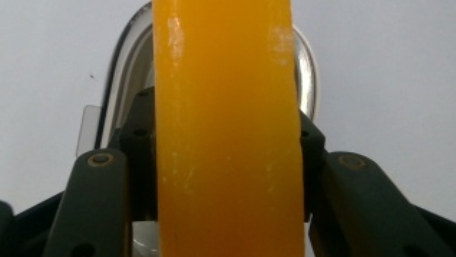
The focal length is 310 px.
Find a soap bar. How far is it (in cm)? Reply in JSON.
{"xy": [228, 152], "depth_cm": 7.3}
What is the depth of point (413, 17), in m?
0.18
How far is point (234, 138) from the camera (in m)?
0.07
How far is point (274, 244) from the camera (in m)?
0.07
